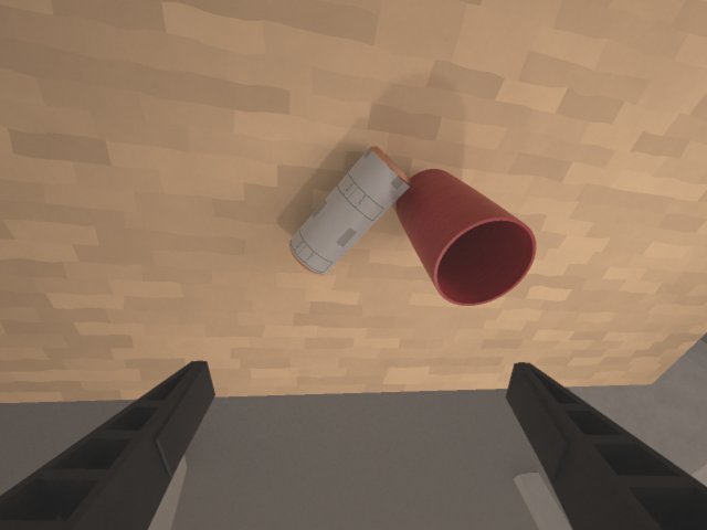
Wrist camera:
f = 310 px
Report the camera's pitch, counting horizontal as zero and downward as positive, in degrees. 55
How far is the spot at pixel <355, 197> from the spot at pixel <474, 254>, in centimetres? 13.3
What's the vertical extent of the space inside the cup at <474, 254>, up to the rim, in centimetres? 12.8
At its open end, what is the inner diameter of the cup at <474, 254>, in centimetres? 7.9
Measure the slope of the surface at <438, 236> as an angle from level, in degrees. 89
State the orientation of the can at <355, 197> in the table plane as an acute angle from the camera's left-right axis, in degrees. 48
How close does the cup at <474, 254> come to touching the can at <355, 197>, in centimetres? 0.8
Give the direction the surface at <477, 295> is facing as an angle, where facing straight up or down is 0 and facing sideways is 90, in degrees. 89
